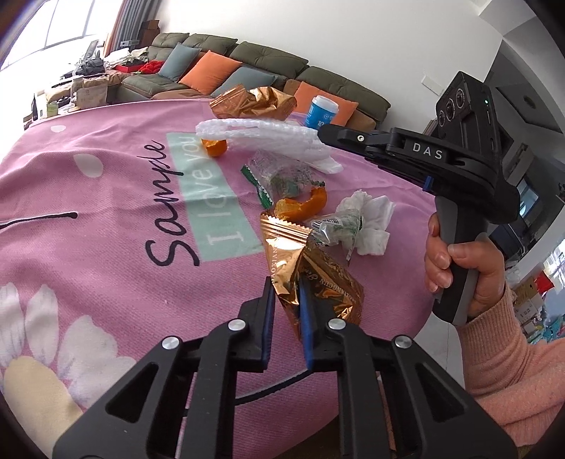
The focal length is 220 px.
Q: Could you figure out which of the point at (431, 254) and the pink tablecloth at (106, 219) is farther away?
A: the point at (431, 254)
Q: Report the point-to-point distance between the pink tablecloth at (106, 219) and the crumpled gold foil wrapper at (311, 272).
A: 14.9 centimetres
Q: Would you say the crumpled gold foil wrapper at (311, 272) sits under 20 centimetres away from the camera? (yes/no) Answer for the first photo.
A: yes
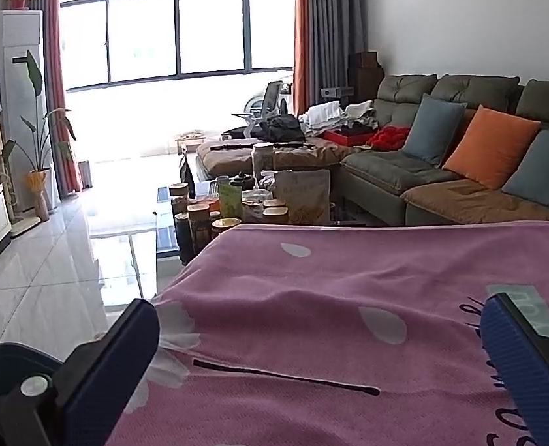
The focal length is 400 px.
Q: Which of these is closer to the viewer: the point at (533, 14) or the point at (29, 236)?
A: the point at (533, 14)
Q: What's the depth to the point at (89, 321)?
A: 151.0 centimetres
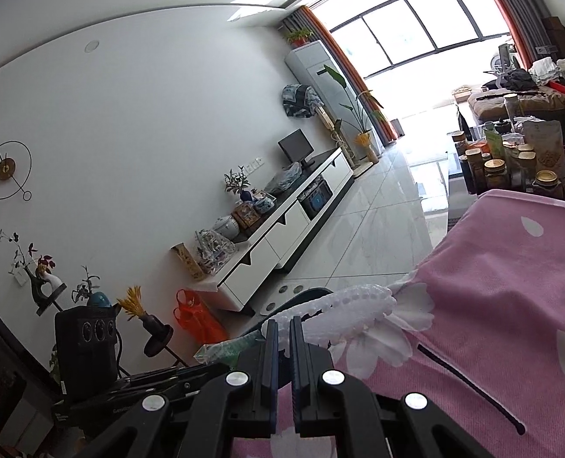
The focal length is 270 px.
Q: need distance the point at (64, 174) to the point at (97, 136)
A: 35.0 centimetres
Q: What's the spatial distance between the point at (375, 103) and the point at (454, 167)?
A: 230.1 centimetres
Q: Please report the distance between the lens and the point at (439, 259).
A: 23.2 centimetres
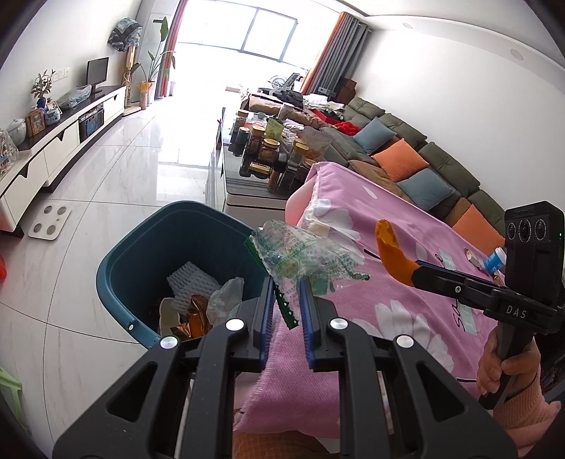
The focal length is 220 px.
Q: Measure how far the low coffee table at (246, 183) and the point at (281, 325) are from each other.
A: 74.2 centimetres
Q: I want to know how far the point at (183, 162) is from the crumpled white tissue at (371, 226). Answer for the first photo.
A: 20.6 centimetres
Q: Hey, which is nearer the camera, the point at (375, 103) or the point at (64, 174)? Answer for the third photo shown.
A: the point at (64, 174)
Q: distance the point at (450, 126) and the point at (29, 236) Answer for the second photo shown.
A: 279.0 centimetres
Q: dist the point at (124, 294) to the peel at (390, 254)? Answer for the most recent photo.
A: 25.9 centimetres
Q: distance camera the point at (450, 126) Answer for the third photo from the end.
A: 192.4 centimetres
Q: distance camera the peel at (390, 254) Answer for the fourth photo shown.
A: 13.6 centimetres
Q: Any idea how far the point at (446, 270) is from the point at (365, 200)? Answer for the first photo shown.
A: 12.1 centimetres
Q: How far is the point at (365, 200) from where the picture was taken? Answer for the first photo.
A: 22.8 centimetres
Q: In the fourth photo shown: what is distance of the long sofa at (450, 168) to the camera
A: 138.4 centimetres
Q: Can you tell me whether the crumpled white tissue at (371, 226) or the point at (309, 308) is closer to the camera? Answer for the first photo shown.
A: the point at (309, 308)
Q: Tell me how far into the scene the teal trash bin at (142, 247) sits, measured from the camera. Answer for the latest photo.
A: 20.4 centimetres
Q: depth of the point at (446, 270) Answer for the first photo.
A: 13.2 centimetres
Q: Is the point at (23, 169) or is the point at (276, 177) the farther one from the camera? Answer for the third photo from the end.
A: the point at (23, 169)
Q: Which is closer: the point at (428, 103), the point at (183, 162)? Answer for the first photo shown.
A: the point at (183, 162)
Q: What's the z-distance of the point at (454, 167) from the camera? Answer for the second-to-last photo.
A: 109.2 centimetres
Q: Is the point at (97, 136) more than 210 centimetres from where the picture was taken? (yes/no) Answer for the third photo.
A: no
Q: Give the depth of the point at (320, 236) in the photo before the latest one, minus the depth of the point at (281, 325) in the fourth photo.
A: 194.4 centimetres
